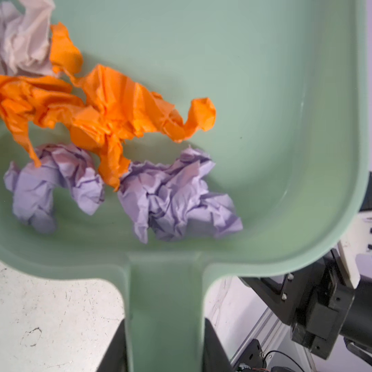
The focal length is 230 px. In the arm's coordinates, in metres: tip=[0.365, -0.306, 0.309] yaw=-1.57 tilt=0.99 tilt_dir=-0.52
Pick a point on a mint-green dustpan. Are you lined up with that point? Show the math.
Mint-green dustpan: at (270, 123)
Going straight down, the gripper lands at: (34, 306)
Gap right in the picture ≈ 0.020 m
Gap up in the picture ≈ 0.078 m
Picture right, in the arm's axes = (cos(yaw), sin(yaw)) = (cos(-1.57), sin(-1.57)) = (0.001, -1.000)
Picture up, in the arm's axes = (-sin(yaw), cos(yaw)) = (1.000, 0.001)
Move = gap right * picture right + gap up * picture up = 0.020 * (0.001, -1.000) + 0.078 * (1.000, 0.001) = (0.078, -0.020) m
Target = tip + move = (0.365, -0.306) + (0.078, -0.020) = (0.443, -0.326) m
Distance to move = sqrt(0.078^2 + (-0.020)^2) = 0.081 m
Lined up (within 0.02 m)? 0.081 >= 0.02, so no
